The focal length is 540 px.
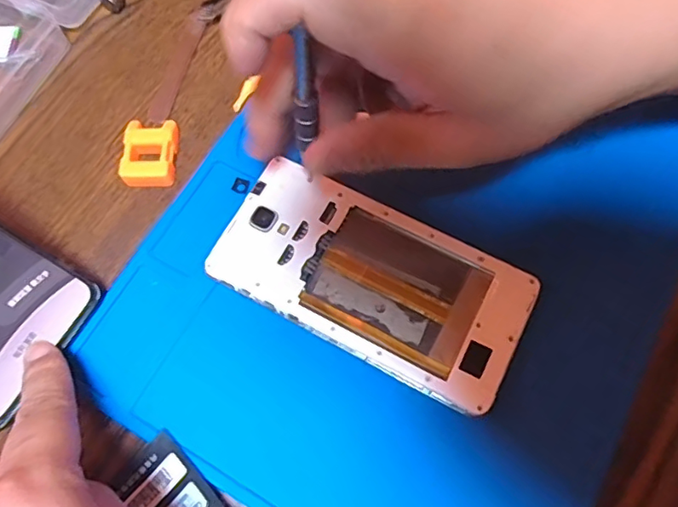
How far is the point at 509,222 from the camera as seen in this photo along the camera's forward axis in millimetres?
263

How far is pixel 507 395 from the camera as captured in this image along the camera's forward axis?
0.233 meters

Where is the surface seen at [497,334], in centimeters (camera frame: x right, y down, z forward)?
(6.9, 3.5, 23.9)

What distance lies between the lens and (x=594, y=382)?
9.46 inches

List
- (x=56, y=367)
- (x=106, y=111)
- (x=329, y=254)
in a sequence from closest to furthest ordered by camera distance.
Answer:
1. (x=56, y=367)
2. (x=329, y=254)
3. (x=106, y=111)

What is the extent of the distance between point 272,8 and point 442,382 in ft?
0.523

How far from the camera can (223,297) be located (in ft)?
0.858

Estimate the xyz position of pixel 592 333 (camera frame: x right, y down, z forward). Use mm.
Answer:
(114, 36, 247)

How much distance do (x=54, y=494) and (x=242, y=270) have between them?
4.55 inches

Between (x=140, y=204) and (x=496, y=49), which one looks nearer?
(x=496, y=49)

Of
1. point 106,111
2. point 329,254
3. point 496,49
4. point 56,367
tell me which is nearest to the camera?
point 496,49

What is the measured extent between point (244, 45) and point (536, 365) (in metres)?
0.177

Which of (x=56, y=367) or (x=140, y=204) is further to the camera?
(x=140, y=204)

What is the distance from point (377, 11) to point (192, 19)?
19.1cm

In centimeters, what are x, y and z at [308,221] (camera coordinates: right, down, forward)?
(-1.4, -1.5, 25.7)

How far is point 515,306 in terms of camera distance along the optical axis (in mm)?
244

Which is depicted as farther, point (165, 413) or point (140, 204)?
point (140, 204)

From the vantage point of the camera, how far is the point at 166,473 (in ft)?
0.746

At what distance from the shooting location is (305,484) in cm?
23.1

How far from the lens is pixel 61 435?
0.185m

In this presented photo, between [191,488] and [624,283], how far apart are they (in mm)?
213

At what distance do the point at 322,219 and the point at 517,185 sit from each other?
9.8 cm

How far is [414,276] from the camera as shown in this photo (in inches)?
9.97
